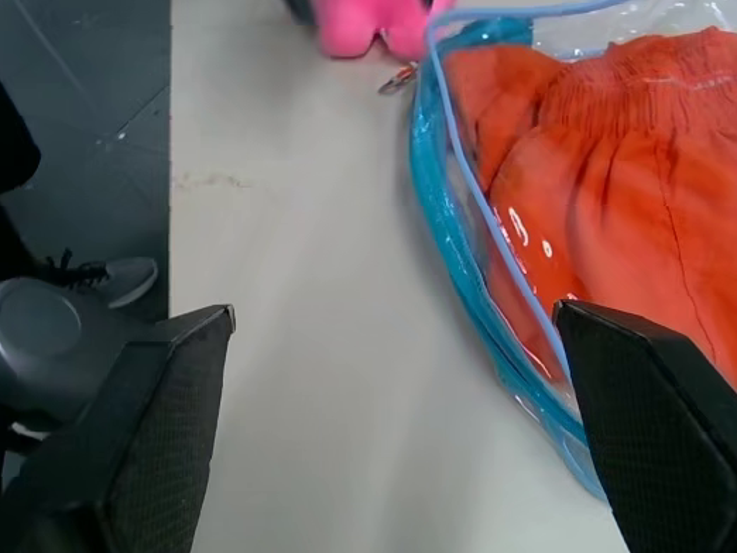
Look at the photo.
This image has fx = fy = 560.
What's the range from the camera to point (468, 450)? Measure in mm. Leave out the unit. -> 197
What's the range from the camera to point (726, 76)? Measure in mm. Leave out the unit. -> 275
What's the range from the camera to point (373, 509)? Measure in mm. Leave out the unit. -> 186
